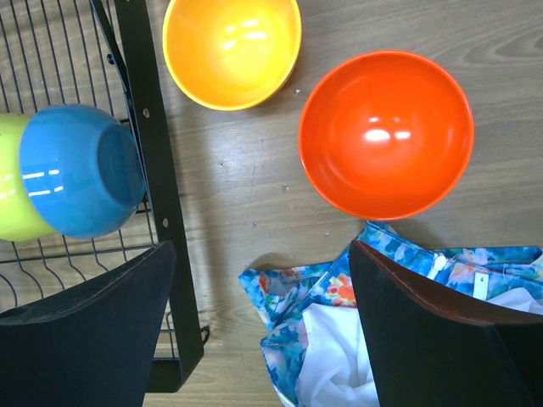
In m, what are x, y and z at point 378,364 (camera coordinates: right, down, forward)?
(0.034, 0.051, 0.107)

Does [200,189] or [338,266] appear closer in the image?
[338,266]

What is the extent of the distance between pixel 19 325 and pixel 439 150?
0.237m

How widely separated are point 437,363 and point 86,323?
0.079 meters

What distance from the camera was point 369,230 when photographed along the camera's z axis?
27.6 cm

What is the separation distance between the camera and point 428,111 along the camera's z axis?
228mm

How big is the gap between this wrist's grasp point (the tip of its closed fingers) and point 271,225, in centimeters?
17.9

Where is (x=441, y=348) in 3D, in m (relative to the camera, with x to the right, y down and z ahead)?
(0.034, 0.029, 0.066)

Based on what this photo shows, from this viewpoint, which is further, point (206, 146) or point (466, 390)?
point (206, 146)

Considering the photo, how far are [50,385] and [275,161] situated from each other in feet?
0.877

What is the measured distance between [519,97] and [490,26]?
62mm

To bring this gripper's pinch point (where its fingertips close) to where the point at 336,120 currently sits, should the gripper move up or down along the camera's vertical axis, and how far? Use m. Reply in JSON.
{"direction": "up", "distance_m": 0.081}

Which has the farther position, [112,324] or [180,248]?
[180,248]

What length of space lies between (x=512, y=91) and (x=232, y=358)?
1.199 feet

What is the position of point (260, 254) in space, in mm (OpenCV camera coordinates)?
(-14, 50, 335)

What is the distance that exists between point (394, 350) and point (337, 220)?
224mm

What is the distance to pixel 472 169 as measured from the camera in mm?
284

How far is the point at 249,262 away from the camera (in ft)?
1.113

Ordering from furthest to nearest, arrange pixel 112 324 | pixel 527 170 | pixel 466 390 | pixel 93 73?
pixel 93 73 → pixel 527 170 → pixel 112 324 → pixel 466 390

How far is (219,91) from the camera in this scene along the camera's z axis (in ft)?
0.930

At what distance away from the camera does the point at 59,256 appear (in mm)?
375

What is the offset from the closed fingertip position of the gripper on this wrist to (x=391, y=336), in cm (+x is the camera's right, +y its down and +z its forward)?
(4.0, 1.8, -5.4)

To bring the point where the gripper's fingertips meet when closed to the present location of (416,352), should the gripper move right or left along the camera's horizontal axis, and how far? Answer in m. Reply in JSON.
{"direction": "right", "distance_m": 0.040}

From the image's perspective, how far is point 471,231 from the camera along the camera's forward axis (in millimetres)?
291

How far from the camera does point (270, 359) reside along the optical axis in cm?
25.9

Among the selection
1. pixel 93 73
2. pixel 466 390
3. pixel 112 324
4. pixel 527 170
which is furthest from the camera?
pixel 93 73

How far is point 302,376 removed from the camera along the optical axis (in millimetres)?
277
